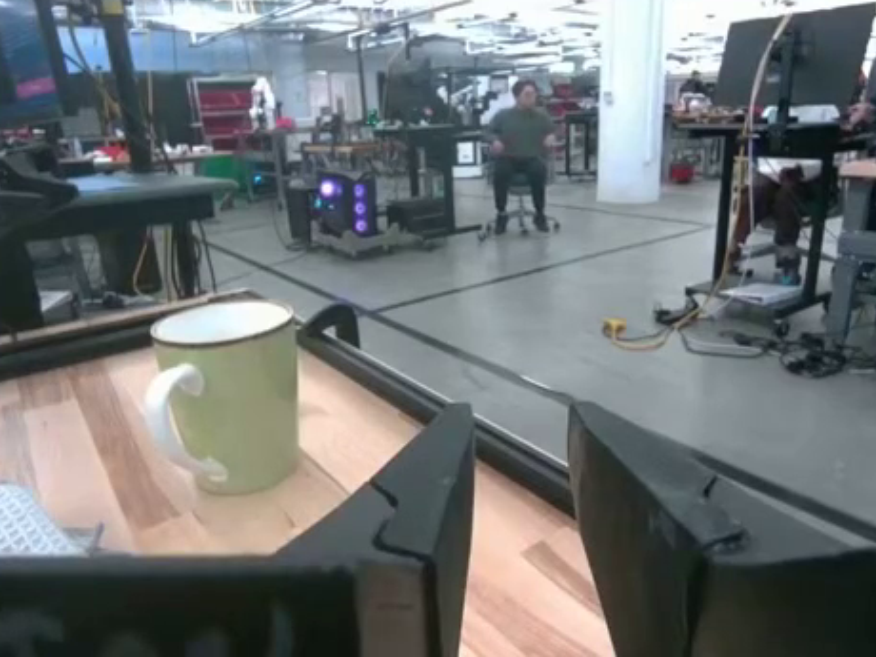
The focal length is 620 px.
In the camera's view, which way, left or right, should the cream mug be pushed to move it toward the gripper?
right
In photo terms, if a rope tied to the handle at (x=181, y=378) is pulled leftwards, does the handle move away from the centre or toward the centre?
away from the centre
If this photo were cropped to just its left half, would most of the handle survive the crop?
yes
